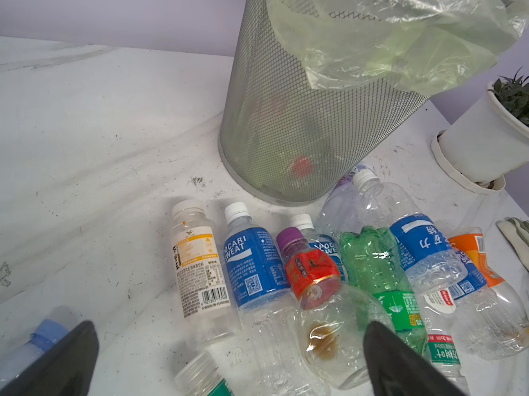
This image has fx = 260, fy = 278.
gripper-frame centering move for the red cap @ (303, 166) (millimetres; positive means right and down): [93, 41]
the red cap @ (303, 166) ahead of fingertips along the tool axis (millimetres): 246
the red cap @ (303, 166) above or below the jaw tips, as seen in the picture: above
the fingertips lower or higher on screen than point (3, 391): higher
